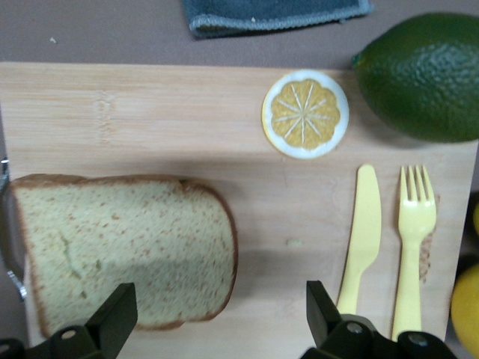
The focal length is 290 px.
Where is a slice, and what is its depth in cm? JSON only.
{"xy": [126, 250], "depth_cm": 19.5}
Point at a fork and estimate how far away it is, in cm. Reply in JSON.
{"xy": [414, 239], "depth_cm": 20.7}
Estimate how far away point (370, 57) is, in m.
0.152
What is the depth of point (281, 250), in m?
0.214
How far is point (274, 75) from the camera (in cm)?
19.2
